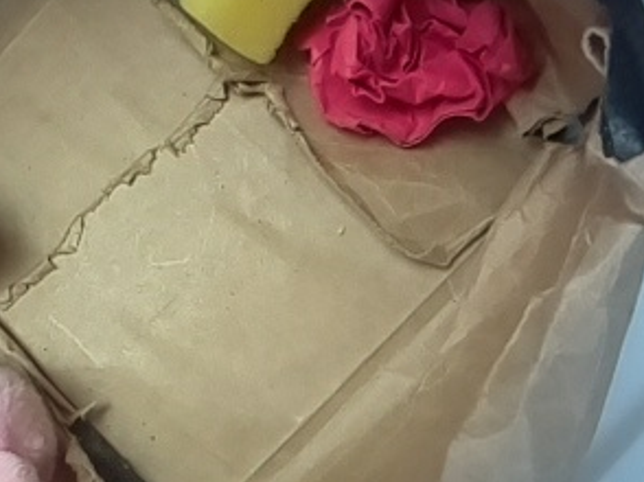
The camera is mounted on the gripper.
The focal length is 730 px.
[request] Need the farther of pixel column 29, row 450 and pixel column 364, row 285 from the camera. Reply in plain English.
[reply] Pixel column 364, row 285 is farther.
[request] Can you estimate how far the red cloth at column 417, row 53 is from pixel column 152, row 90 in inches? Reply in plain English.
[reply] ~3.2 in
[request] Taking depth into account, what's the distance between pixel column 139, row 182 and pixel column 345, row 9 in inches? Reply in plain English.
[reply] I get 3.1 in.
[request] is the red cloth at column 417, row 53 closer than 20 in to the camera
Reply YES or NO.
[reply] YES
